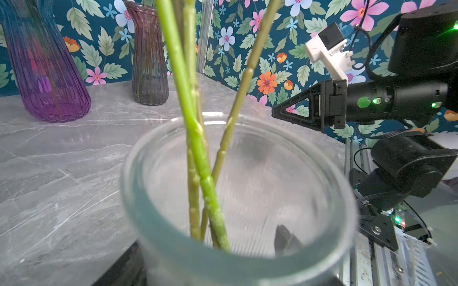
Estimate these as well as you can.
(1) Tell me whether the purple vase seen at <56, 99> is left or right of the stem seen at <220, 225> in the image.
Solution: left
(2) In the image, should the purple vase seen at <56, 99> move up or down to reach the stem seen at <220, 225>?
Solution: down
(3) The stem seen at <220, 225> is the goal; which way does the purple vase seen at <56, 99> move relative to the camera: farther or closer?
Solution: closer
